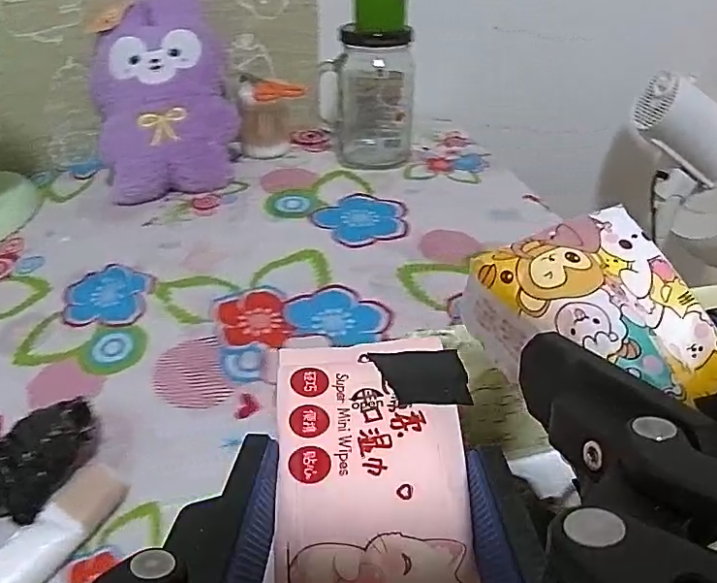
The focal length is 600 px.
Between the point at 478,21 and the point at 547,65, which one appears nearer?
the point at 478,21

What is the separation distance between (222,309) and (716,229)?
2.056ft

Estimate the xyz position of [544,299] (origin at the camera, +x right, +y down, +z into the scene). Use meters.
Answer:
(0.039, 0.002, 0.122)

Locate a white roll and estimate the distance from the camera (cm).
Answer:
(28, 555), 22.9 cm

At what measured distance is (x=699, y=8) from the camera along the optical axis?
2.387 feet

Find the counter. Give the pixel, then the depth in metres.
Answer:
(130, 303), 0.411 metres

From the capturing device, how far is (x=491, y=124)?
76.2 cm

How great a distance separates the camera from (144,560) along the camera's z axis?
0.251 ft

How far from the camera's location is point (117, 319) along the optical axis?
15.58 inches

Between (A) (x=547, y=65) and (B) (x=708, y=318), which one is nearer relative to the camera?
(B) (x=708, y=318)

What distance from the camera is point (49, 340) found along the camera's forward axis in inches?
14.86

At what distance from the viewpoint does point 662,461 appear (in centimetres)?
7.0

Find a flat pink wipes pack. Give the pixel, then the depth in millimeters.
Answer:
(377,526), 109 millimeters

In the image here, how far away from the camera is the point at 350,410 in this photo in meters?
0.127

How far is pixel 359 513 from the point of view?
111mm

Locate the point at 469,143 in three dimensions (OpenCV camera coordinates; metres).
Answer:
(0.126, -0.169, 0.658)

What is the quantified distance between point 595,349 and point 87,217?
0.517 metres

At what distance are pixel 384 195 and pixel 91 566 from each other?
1.327ft

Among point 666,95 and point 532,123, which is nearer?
point 666,95

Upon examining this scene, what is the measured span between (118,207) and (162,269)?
136 millimetres
